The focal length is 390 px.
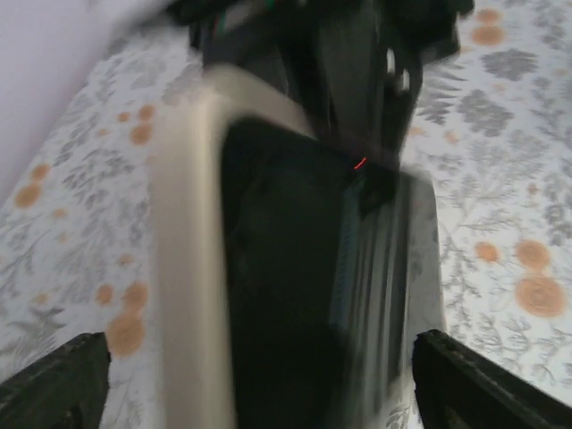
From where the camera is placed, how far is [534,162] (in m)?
0.44

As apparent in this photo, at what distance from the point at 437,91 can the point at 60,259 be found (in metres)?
0.51

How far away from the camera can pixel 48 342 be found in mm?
398

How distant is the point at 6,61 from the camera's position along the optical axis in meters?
0.48

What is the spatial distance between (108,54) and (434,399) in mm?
718

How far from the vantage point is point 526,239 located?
1.296 ft

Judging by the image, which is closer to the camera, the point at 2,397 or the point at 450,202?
the point at 2,397

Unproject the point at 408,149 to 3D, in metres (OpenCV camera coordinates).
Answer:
(0.141, -0.075, 0.463)

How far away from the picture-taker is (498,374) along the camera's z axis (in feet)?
0.23

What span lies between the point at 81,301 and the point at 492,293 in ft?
1.39

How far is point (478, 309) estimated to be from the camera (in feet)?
1.21

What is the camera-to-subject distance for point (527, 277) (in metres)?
0.38

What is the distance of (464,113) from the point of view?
47.9 centimetres

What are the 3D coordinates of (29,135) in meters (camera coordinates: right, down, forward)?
(-0.378, -0.117, 0.535)

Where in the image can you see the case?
(185, 268)

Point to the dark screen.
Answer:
(292, 268)

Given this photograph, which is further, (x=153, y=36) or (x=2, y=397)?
(x=153, y=36)

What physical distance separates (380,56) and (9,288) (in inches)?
19.59

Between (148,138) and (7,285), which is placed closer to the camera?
(7,285)
